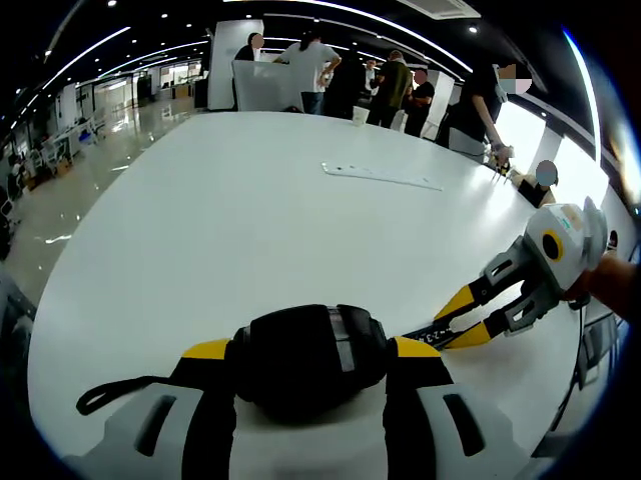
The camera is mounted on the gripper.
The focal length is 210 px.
Which is the closer of the two, the point at (370, 149) or the point at (213, 118)? the point at (370, 149)
Which is the closer of the two, the point at (331, 242) or the point at (467, 181)? the point at (331, 242)
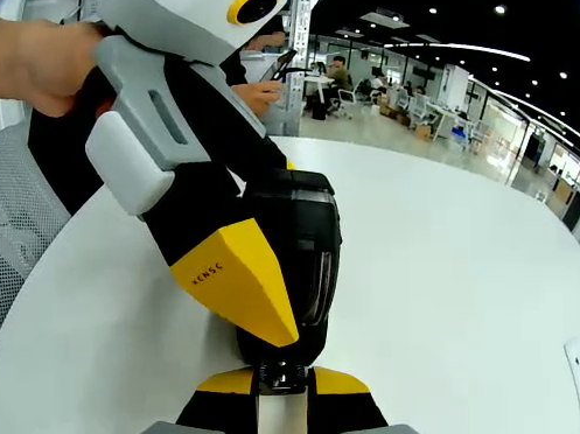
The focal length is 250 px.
Which is the closer of the two, the point at (475, 267) or the point at (369, 102)? the point at (475, 267)
Which is the closer of the two, the point at (488, 288) or the point at (146, 92)? the point at (146, 92)
